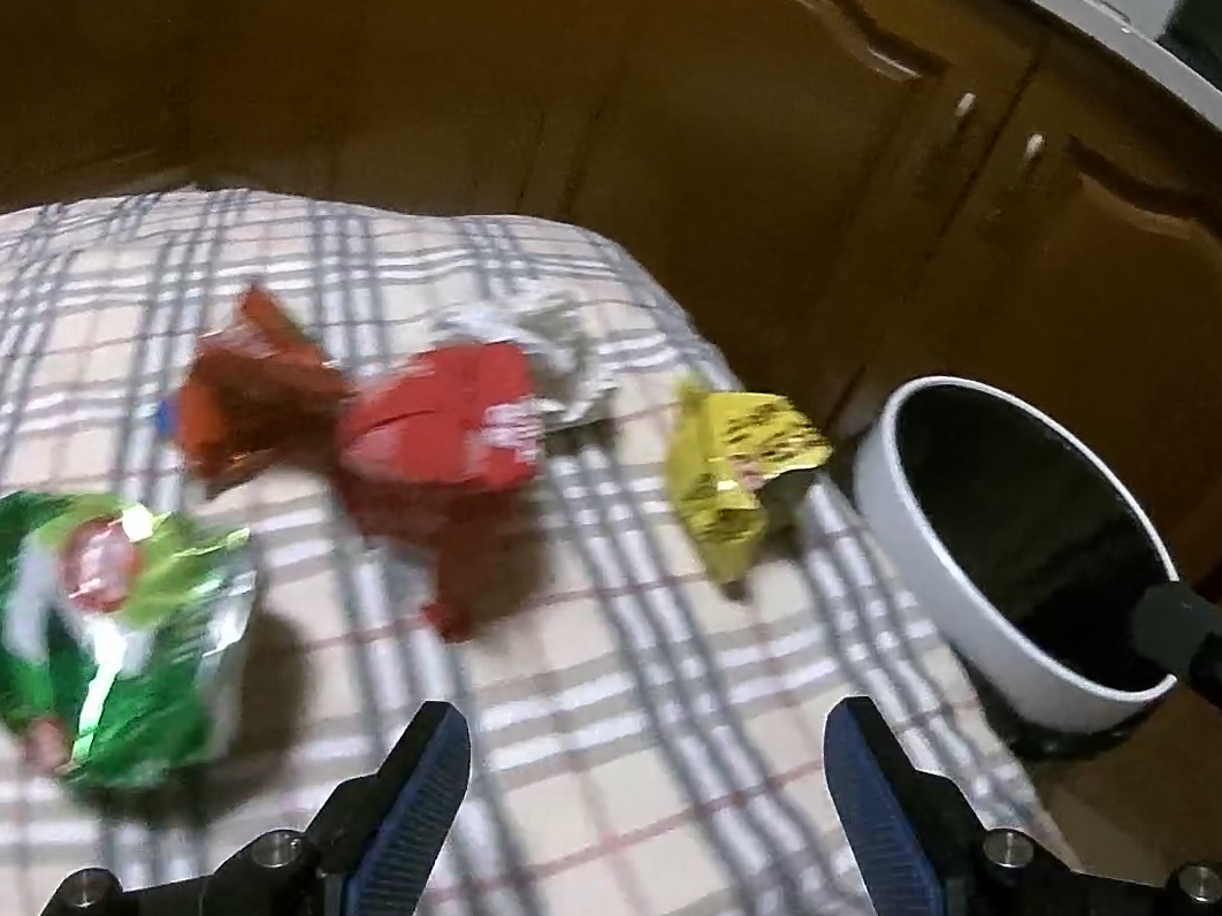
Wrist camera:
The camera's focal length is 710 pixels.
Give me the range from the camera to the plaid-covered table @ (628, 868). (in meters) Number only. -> 0.165
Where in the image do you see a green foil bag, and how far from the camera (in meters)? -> (98, 624), 0.127 m
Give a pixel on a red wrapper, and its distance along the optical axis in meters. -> (444, 452), 0.167 m
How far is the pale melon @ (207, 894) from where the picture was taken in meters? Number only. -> Not in frame.
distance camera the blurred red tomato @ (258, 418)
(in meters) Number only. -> Not visible.
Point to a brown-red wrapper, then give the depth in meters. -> (247, 396), 0.197 m
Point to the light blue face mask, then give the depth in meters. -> Not visible.
